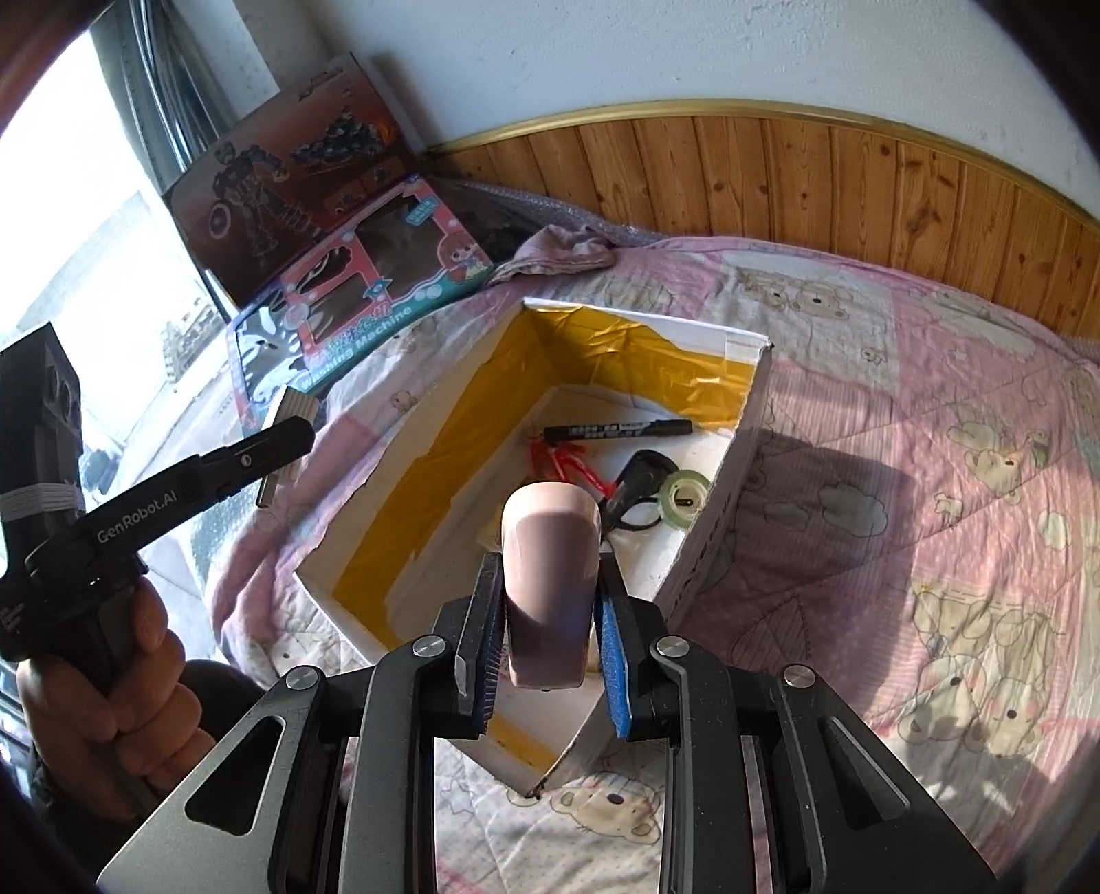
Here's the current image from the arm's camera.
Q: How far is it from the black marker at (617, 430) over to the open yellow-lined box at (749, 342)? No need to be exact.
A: 15 centimetres
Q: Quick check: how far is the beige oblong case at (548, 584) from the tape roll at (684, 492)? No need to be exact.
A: 26 centimetres
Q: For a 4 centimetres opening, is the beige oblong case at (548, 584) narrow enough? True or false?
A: True
